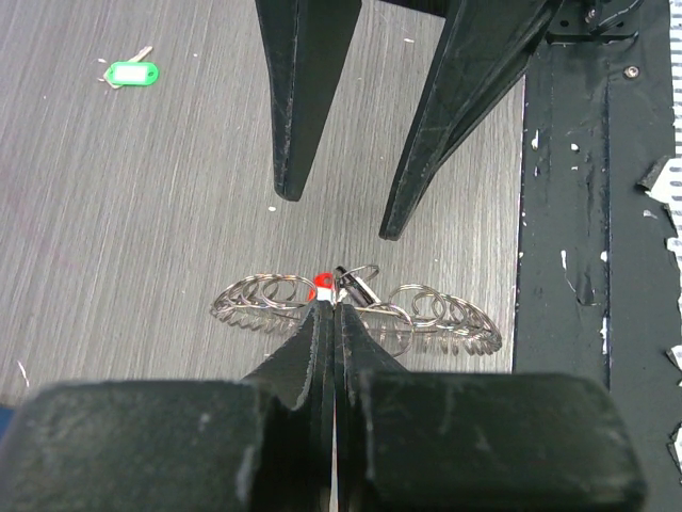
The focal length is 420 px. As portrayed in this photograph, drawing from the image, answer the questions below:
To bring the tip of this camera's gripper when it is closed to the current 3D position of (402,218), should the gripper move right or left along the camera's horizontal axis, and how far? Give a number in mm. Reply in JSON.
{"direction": "right", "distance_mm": 22}

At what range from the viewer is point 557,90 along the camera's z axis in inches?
12.76

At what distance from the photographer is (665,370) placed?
269mm

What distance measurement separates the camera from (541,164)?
312 millimetres

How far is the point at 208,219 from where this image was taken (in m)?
0.34

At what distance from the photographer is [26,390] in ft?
1.07

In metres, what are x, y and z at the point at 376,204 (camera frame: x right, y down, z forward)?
(0.027, -0.041, 0.323)

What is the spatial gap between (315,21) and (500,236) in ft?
0.77

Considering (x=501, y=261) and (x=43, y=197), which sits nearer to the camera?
(x=501, y=261)

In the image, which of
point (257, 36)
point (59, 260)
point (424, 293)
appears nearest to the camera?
point (424, 293)

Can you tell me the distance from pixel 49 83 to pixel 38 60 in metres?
0.03

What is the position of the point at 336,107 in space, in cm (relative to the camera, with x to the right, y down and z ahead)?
(-0.5, -12.5, 34.7)

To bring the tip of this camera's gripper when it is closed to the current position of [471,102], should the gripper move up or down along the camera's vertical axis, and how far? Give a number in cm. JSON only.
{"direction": "up", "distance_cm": 5.6}

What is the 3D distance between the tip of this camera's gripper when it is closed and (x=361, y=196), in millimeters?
190

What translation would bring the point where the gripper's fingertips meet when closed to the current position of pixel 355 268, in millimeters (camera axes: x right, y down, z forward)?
(13, -11, 161)

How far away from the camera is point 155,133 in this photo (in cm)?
36.5

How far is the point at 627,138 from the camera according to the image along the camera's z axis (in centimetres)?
30.6

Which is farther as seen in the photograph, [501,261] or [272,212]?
[272,212]

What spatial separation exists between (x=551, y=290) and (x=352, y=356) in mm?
246

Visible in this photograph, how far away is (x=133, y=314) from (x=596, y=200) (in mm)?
361

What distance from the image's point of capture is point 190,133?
1.182 ft

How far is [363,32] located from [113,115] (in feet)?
0.77

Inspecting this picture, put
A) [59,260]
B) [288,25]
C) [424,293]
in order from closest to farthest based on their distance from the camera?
[288,25], [424,293], [59,260]

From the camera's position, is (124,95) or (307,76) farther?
(124,95)

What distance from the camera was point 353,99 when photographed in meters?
0.35

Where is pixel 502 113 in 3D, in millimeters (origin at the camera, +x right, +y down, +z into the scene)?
(126, -113, 325)

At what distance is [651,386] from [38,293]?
46.3 cm
